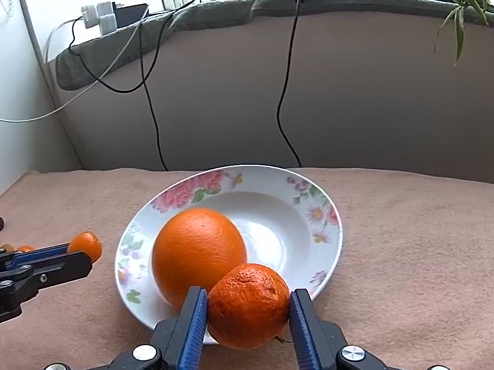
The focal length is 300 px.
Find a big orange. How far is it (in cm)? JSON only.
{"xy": [198, 247], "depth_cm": 17.6}
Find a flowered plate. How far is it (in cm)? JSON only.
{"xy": [287, 221], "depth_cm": 25.3}
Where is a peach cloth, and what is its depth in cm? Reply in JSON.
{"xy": [455, 274], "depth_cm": 19.3}
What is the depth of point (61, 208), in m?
0.36
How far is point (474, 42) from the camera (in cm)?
26.8
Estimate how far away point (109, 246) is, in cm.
28.6
